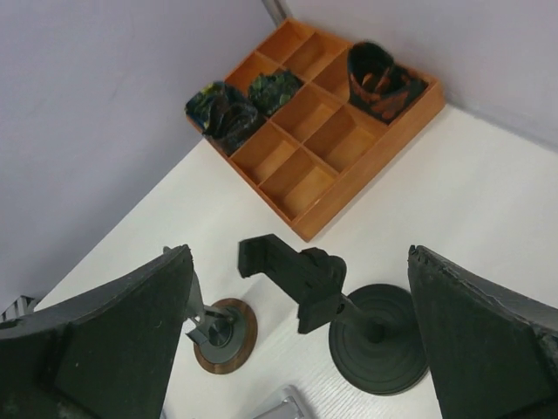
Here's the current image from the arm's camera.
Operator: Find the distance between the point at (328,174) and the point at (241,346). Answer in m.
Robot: Approx. 0.247 m
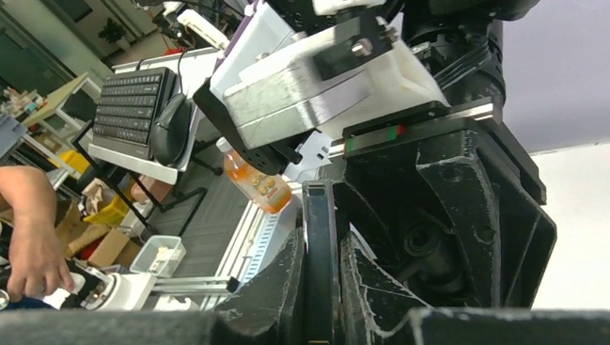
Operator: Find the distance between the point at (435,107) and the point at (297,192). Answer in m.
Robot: Approx. 0.785 m
